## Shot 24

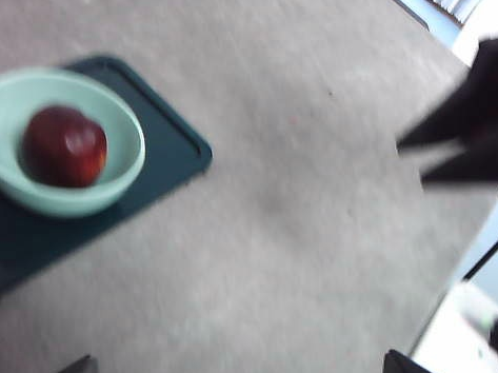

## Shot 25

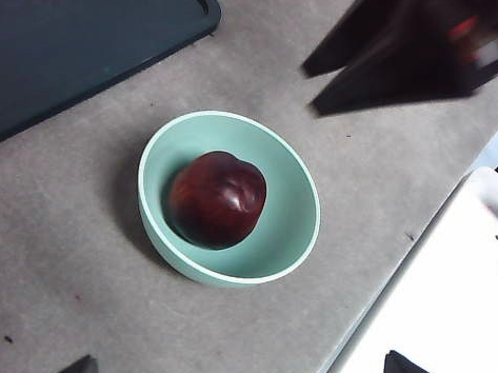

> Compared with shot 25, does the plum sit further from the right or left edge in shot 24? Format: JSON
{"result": "right"}
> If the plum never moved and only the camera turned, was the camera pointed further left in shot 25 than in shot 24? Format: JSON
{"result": "yes"}
